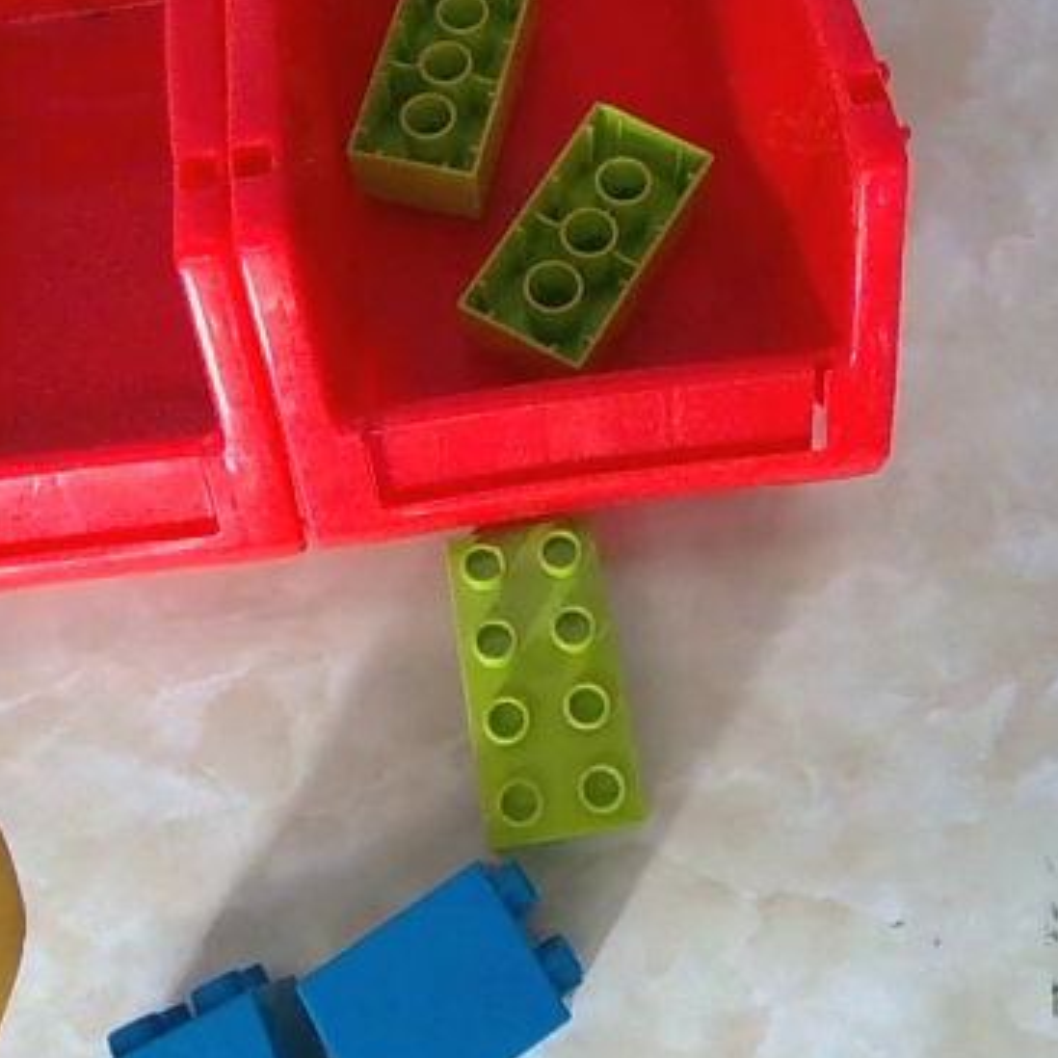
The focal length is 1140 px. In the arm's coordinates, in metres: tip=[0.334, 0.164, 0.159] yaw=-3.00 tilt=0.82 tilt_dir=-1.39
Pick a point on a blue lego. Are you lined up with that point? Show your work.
Blue lego: at (429, 1004)
Where the gripper would land if it went straight down: (604, 887)
Offset right in the image ≈ -0.030 m
Offset up in the image ≈ -0.020 m
Image right, in the arm's axes = (cos(yaw), sin(yaw)) = (cos(-3.00), sin(-3.00)) = (-0.990, -0.141)
Image up, in the arm's axes = (-sin(yaw), cos(yaw)) = (0.141, -0.990)
Move = offset right * image right + offset up * image up = -0.030 * (-0.990, -0.141) + (-0.020) * (0.141, -0.990) = (0.027, 0.024) m
Target = tip + move = (0.334, 0.164) + (0.027, 0.024) = (0.361, 0.188) m
Distance to move = sqrt(0.027^2 + 0.024^2) = 0.036 m
Lined up (within 0.02 m)? 0.036 >= 0.02, so no
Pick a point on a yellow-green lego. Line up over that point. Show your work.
Yellow-green lego: at (536, 648)
Where the gripper would land if it went straight down: (604, 887)
Offset right in the image ≈ -0.014 m
Offset up in the image ≈ 0.045 m
Image right, in the arm's axes = (cos(yaw), sin(yaw)) = (cos(-3.00), sin(-3.00)) = (-0.990, -0.141)
Image up, in the arm's axes = (-sin(yaw), cos(yaw)) = (0.141, -0.990)
Move = offset right * image right + offset up * image up = -0.014 * (-0.990, -0.141) + 0.045 * (0.141, -0.990) = (0.020, -0.043) m
Target = tip + move = (0.334, 0.164) + (0.020, -0.043) = (0.354, 0.121) m
Distance to move = sqrt(0.020^2 + (-0.043)^2) = 0.047 m
Lined up before the move (within 0.02 m)? 0.047 >= 0.02, so no
